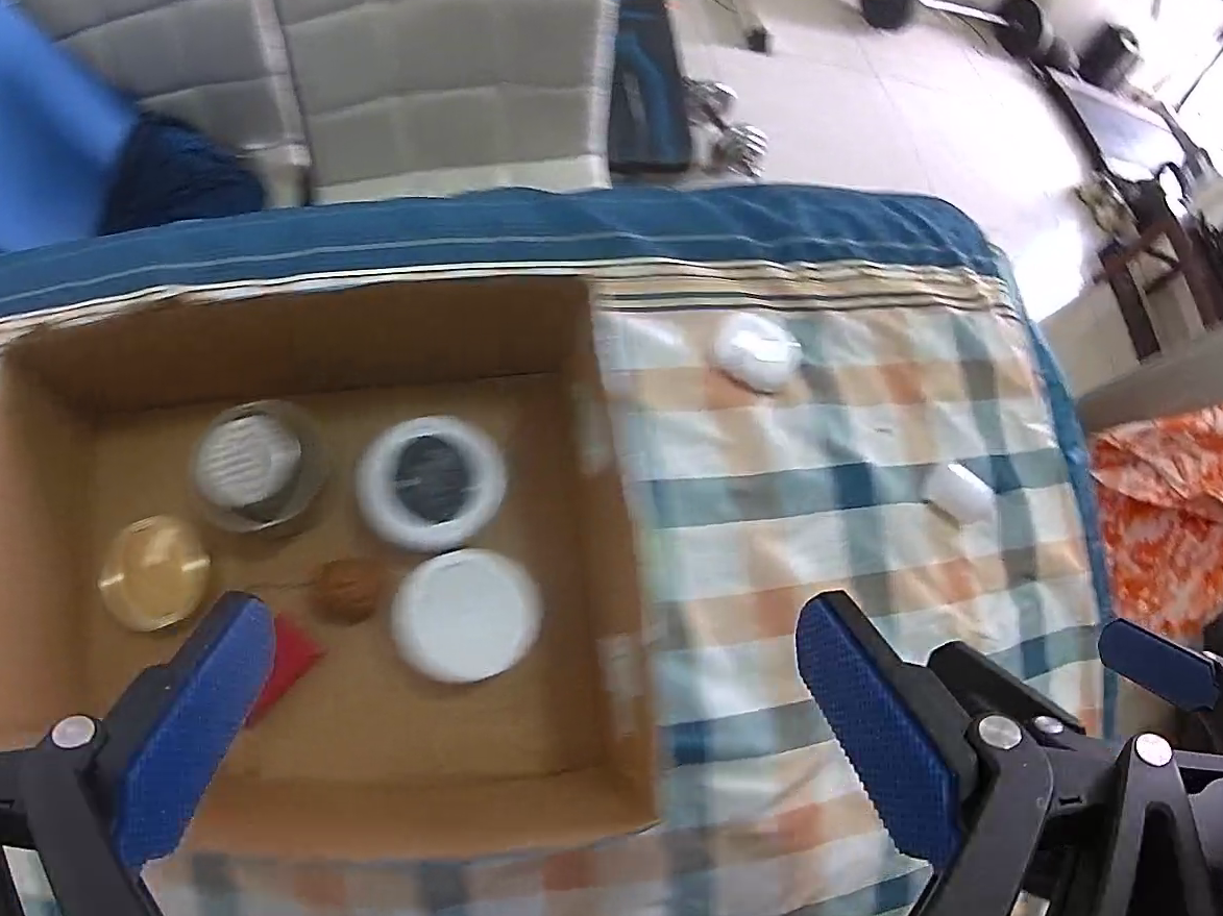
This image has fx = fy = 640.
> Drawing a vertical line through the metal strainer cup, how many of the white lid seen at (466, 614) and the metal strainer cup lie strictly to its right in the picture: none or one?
one
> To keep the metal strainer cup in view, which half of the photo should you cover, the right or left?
right
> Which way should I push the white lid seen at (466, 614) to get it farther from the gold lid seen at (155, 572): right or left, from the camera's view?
right
